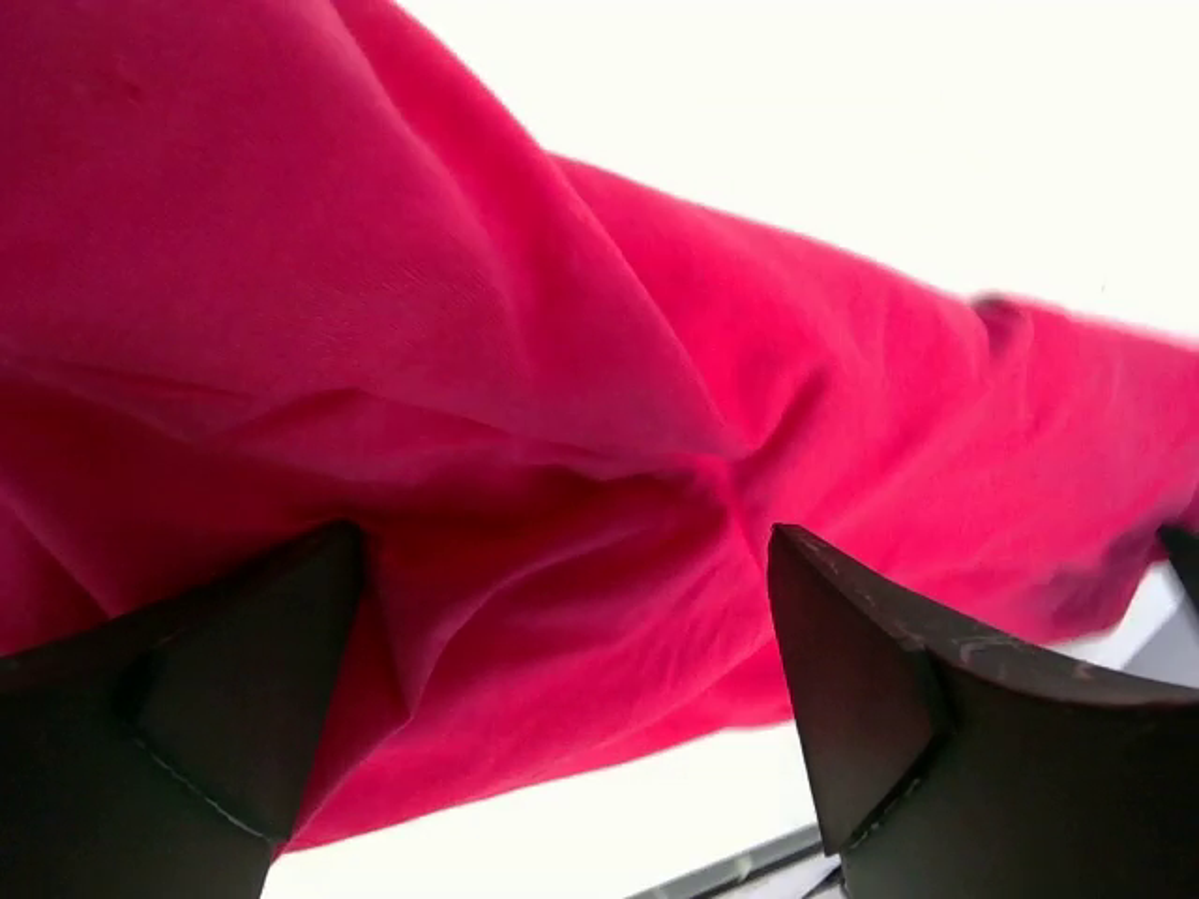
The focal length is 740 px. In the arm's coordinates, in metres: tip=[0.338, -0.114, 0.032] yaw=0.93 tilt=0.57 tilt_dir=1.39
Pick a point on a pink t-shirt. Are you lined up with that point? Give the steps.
Pink t-shirt: at (310, 294)
Spot straight below the gripper: (558, 539)
Gap right in the picture ≈ -0.036 m
Gap up in the picture ≈ 0.060 m
Picture right, in the arm's axes = (cos(yaw), sin(yaw)) = (cos(0.93), sin(0.93)) = (0.598, 0.802)
Picture up, in the arm's axes = (-sin(yaw), cos(yaw)) = (-0.802, 0.598)
Move = gap right × picture right + gap up × picture up = -0.036 × (0.598, 0.802) + 0.060 × (-0.802, 0.598) = (-0.070, 0.007) m
Target = tip + move = (0.338, -0.114) + (-0.070, 0.007) = (0.268, -0.107) m
Length of the move = √((-0.070)² + 0.007²) = 0.070 m
Lined up (within 0.02 m)? 0.070 ≥ 0.02, so no
